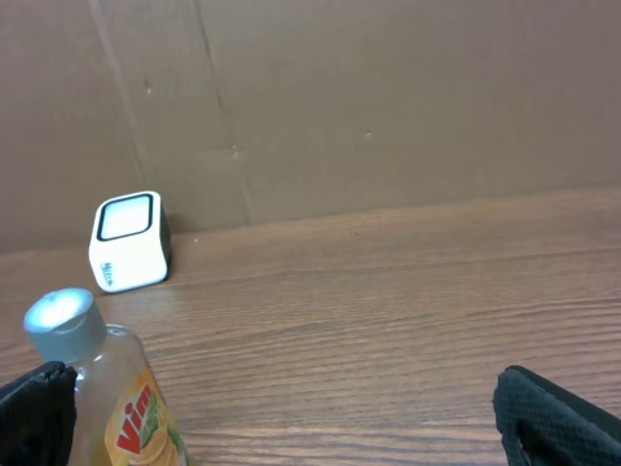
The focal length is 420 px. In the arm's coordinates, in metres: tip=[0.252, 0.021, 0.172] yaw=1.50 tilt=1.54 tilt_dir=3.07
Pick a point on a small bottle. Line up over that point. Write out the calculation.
Small bottle: at (127, 434)
Going straight down, the gripper lands: below the image
Gap right in the image ≈ -0.102 m
Gap up in the image ≈ 0.074 m
Image right, in the arm's axes = (cos(yaw), sin(yaw)) = (cos(1.50), sin(1.50)) = (0.071, 0.997)
Image up, in the arm's axes = (-sin(yaw), cos(yaw)) = (-0.997, 0.071)
Move = gap right × image right + gap up × image up = -0.102 × (0.071, 0.997) + 0.074 × (-0.997, 0.071) = (-0.081, -0.096) m
Goal = tip + move = (0.252, 0.021) + (-0.081, -0.096) = (0.171, -0.075) m
Length of the move = √((-0.081)² + (-0.096)²) = 0.126 m
Lined up before moving (within 0.02 m)? 0.126 ≥ 0.02, so no
